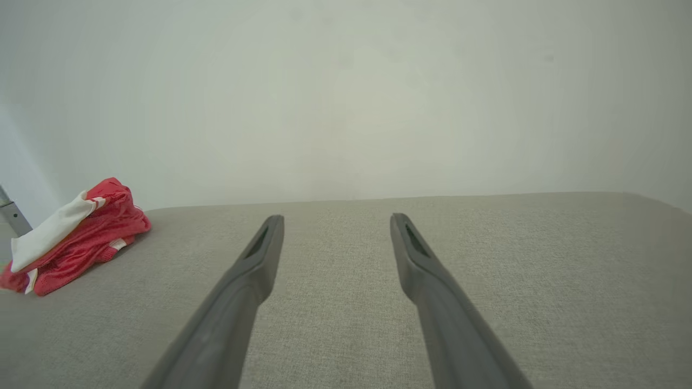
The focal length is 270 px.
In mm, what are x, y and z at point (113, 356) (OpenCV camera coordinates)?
(-225, 137, 244)

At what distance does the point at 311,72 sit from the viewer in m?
0.581

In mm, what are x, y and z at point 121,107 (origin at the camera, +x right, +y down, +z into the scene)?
(-643, -308, 732)

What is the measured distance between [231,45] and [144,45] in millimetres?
254

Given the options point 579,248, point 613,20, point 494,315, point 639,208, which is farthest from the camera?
point 613,20

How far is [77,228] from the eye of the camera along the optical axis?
0.371 metres

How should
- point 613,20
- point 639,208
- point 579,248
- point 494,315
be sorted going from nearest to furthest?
point 494,315, point 579,248, point 639,208, point 613,20

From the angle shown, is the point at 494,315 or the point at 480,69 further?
the point at 480,69

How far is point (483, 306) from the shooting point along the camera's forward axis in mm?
233

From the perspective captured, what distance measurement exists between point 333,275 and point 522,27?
0.561 m

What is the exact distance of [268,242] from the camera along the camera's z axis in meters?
0.097

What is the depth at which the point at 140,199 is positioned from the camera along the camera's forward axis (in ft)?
2.829

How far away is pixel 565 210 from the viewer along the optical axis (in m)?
0.361

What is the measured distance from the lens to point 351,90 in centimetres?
58.0

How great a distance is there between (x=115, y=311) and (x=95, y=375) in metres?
0.083

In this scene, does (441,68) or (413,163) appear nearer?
(441,68)

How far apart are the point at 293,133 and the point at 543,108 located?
538 millimetres

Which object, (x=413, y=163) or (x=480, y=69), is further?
(x=413, y=163)

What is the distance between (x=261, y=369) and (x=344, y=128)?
1.726 ft

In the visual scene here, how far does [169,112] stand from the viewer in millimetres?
703

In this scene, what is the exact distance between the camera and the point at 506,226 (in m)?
0.337

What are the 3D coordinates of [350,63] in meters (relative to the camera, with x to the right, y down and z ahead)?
(0.007, -0.323, 0.559)

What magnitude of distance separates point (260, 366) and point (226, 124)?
0.634 metres
